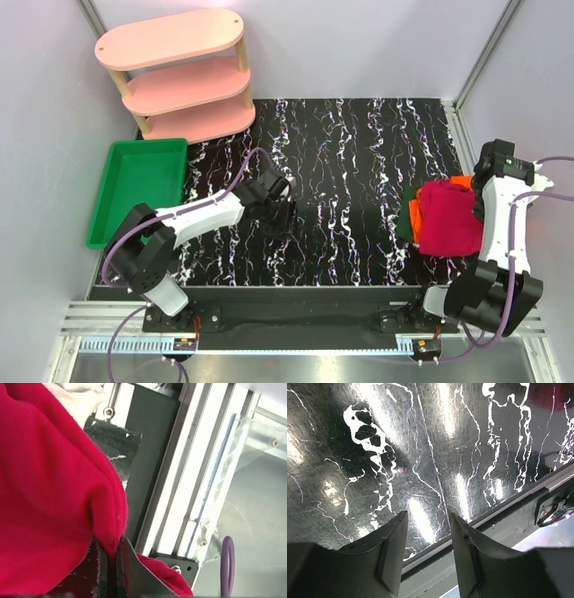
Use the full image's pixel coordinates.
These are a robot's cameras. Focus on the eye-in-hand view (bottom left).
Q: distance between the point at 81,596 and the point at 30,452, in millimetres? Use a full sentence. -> The distance from the point at 81,596 to the point at 30,452 is 85 mm.
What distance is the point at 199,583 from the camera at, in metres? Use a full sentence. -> The z-distance from the camera to the point at 199,583 is 0.404 m.
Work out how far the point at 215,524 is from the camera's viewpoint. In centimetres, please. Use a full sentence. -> The estimated depth of the point at 215,524 from the camera is 39.5 cm.
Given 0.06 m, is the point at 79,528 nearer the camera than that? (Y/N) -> N
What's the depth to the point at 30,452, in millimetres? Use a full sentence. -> The distance between the lens and the point at 30,452 is 137 mm.
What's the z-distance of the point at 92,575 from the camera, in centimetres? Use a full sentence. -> In camera coordinates, the point at 92,575 has a depth of 9.3 cm.
